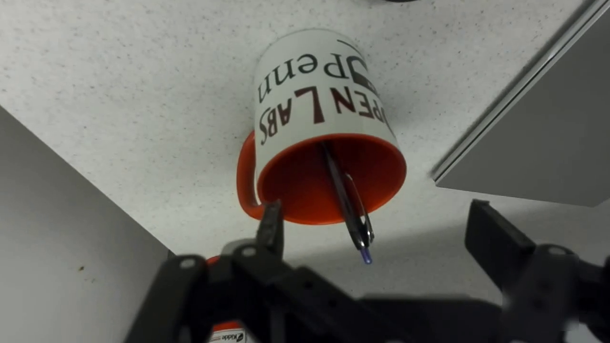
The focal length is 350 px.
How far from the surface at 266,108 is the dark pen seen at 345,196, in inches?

2.8 in.

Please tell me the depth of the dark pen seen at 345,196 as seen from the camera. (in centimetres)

21.8 cm.

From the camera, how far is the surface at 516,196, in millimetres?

385 mm.

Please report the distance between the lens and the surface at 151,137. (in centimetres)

28.0 cm.

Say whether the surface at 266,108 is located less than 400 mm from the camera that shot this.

Yes.

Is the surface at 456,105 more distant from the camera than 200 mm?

Yes.

